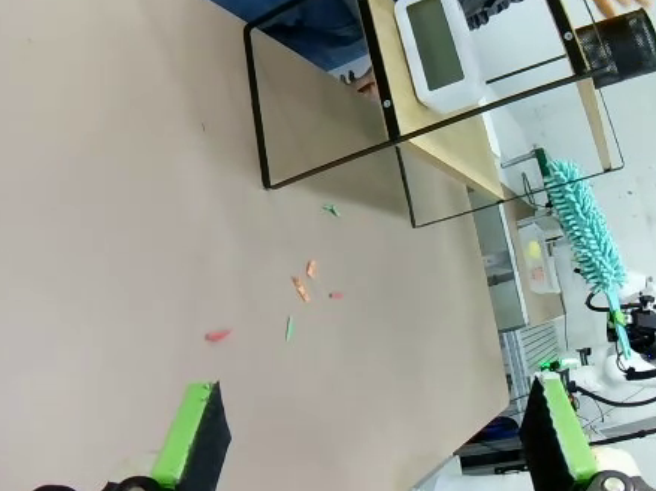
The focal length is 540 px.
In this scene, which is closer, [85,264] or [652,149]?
[85,264]

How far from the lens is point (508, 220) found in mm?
2156

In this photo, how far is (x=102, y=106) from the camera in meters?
0.399

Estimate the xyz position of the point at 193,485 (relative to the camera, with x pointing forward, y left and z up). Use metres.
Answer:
(0.107, 0.029, -0.052)

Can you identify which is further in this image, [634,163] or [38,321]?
[634,163]

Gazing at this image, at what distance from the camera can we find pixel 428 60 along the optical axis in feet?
1.773

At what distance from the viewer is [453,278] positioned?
3.316 ft

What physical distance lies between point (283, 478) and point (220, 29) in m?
0.471

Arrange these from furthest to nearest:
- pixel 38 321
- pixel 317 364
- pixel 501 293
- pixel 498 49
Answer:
pixel 498 49 > pixel 501 293 > pixel 317 364 > pixel 38 321

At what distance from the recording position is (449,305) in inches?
37.55

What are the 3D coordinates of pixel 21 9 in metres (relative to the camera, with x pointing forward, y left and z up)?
(0.341, 0.236, 0.179)

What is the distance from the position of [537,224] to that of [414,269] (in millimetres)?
1787

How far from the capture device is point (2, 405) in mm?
277

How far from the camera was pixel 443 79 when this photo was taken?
20.95 inches

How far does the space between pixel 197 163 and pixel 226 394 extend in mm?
208

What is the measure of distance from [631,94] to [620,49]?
3333 millimetres

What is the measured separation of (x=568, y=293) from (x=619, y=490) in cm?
335.3

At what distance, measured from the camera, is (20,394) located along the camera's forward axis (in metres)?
0.289

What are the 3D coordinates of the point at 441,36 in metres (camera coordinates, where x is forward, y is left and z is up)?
(0.533, -0.119, 0.221)

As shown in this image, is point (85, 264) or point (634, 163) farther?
point (634, 163)

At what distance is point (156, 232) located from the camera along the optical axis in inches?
16.64

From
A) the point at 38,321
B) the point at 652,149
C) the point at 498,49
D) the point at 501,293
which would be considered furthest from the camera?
the point at 652,149

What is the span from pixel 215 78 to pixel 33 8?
21.6 centimetres
